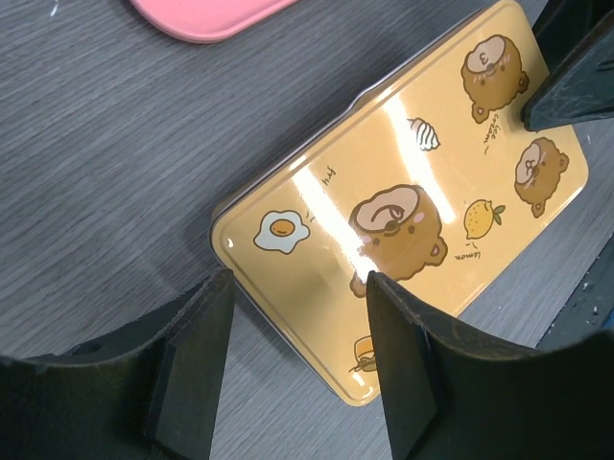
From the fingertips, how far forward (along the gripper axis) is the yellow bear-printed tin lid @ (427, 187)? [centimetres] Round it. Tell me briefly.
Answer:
Around 5 centimetres to go.
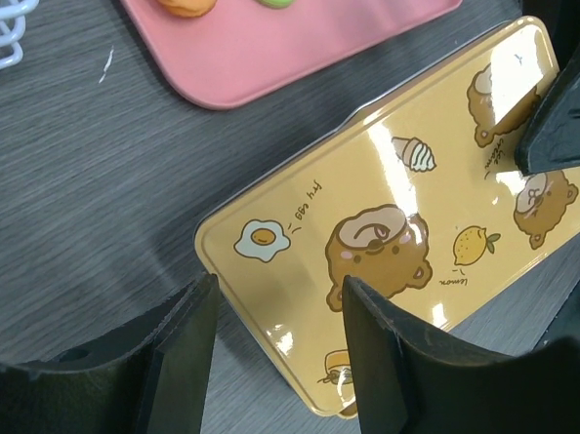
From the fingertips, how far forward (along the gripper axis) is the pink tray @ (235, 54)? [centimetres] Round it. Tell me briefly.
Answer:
Around 16 centimetres to go.
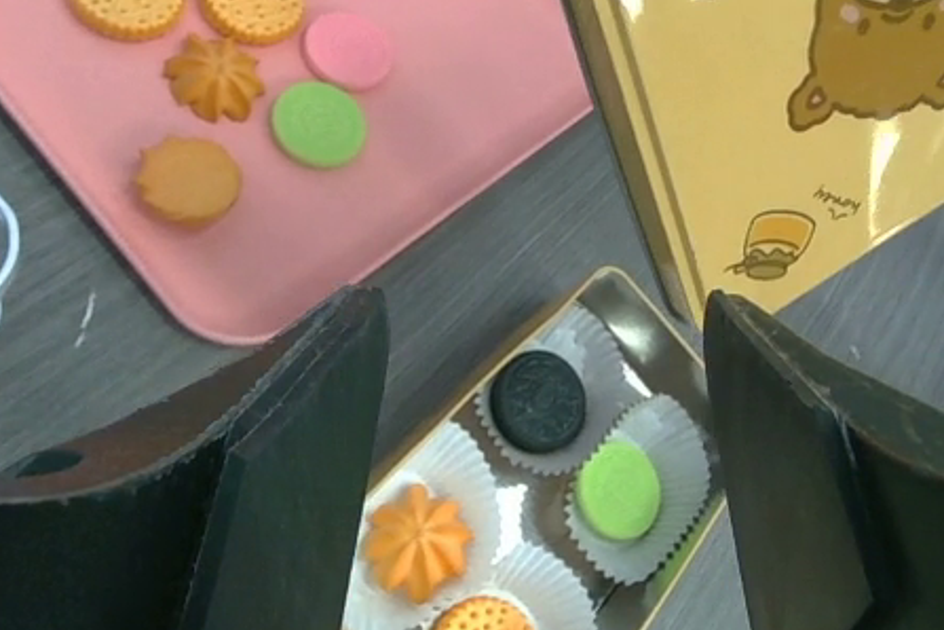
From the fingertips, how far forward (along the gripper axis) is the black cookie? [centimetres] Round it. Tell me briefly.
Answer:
Around 9 centimetres to go.
